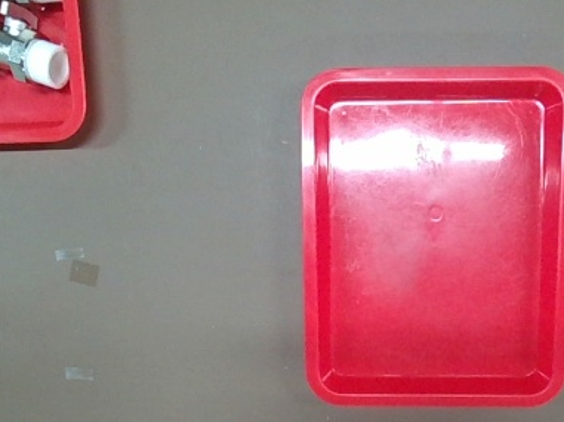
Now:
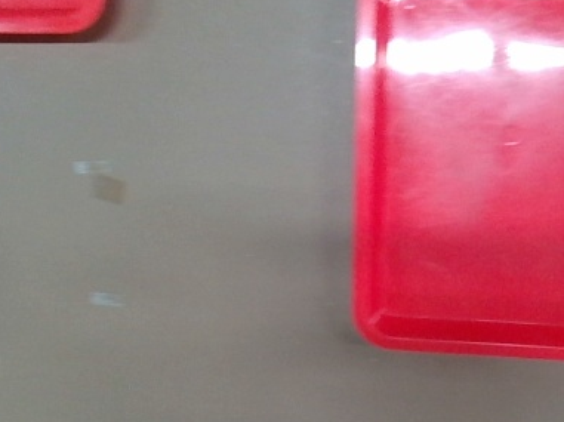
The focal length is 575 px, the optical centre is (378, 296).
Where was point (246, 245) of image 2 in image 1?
[209, 317]
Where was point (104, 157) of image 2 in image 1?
[81, 245]
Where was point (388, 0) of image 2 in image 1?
[326, 108]
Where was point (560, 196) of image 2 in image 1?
[481, 262]
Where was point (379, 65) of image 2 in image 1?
[321, 160]
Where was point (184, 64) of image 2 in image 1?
[153, 164]
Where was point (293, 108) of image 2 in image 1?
[249, 198]
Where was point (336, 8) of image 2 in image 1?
[283, 115]
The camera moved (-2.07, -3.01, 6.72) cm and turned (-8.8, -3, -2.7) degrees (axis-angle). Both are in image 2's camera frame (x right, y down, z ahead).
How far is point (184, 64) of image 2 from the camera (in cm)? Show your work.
Match in image 1: (153, 164)
Lens distortion: small
Corrected for the turn = (153, 164) rotated by (8.8, 3, 2.7) degrees = (186, 60)
Shift in y = 60 - 64 = -4 px, too small to triangulate
Depth by eye ≈ 50.5 cm
